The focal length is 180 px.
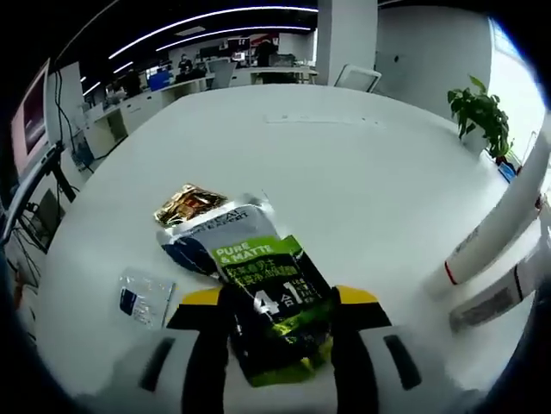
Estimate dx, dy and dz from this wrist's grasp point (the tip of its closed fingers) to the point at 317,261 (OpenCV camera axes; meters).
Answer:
(0.033, -0.007, 0.013)

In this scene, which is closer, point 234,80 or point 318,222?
point 318,222

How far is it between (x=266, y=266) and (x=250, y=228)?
3.2 cm

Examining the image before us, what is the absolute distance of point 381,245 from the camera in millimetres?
144

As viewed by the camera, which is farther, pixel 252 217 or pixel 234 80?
pixel 234 80

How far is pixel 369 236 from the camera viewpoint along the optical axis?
15.2 cm

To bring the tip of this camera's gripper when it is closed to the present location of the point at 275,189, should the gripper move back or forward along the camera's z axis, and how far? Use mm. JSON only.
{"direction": "forward", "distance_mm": 72}

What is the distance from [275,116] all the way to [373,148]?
0.713ft

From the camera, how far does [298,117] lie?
36.1cm

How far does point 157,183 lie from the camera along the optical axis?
8.31 inches

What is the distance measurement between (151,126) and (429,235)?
2.191 ft

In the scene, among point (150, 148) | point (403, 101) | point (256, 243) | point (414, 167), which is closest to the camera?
point (256, 243)

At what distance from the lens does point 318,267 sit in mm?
133

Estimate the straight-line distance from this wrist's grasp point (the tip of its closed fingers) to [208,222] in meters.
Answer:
0.064

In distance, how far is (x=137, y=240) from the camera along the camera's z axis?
146 mm

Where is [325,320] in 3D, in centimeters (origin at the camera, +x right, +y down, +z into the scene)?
(2.5, 6.3, 8.4)

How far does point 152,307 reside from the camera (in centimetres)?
10.3

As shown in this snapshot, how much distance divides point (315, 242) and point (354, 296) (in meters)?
0.066

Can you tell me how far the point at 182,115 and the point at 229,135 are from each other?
291 mm

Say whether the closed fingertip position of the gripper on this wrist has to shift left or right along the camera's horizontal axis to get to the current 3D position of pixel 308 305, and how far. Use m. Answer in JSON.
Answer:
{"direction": "right", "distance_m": 0.019}

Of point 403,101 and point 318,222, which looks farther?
point 403,101

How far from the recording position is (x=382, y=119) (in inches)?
16.32

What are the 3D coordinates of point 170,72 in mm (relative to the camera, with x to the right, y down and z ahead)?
(-1445, -1786, 1604)

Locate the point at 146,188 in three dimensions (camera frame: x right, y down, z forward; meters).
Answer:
(-0.185, -0.026, 0.204)

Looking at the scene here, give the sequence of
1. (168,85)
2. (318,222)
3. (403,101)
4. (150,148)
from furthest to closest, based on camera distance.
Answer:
(403,101), (168,85), (150,148), (318,222)

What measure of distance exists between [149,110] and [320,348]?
2.687 m

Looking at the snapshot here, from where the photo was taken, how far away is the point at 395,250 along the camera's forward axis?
0.140m
